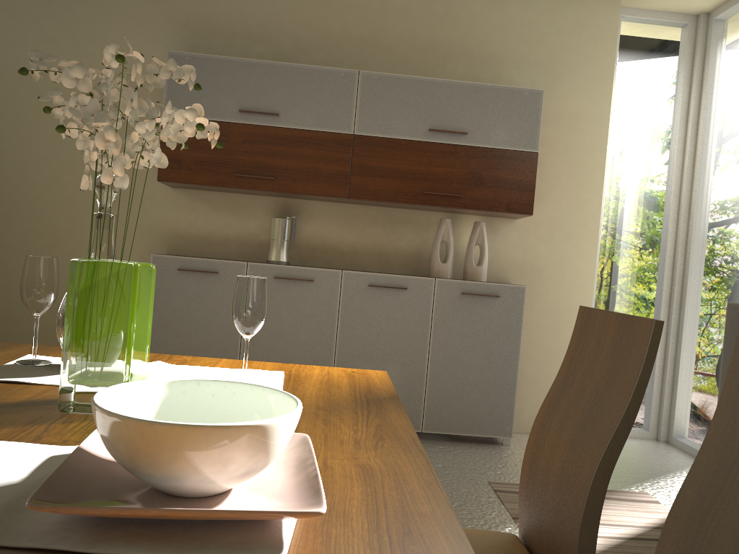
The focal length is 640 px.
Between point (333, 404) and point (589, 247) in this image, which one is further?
point (589, 247)

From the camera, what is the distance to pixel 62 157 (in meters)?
4.15

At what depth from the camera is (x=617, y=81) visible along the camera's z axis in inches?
176

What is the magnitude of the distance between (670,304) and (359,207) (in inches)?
90.4

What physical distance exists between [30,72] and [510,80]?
3.76m

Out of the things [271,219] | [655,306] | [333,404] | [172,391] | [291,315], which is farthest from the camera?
[655,306]

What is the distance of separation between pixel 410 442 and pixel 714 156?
404cm

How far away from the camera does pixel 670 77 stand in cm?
449

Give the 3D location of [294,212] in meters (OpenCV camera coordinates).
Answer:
(-0.50, -0.43, 4.25)

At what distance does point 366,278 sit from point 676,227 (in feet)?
7.46

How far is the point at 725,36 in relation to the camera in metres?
4.24

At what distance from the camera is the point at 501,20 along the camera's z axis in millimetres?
4294

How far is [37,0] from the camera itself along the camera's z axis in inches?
162

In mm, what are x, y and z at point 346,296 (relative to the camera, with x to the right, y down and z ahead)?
(-140, 122, 3941)

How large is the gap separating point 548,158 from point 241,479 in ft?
13.2

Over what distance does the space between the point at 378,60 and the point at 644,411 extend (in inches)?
121

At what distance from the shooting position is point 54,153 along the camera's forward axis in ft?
13.6

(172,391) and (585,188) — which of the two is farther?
(585,188)

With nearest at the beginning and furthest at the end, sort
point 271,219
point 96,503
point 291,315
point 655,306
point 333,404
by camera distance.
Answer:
1. point 96,503
2. point 333,404
3. point 291,315
4. point 271,219
5. point 655,306

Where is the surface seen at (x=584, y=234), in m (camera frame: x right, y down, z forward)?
(1.47, -0.29, 4.36)

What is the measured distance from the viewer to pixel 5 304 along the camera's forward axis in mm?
4156

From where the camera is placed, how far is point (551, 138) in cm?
434

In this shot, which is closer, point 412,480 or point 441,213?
point 412,480
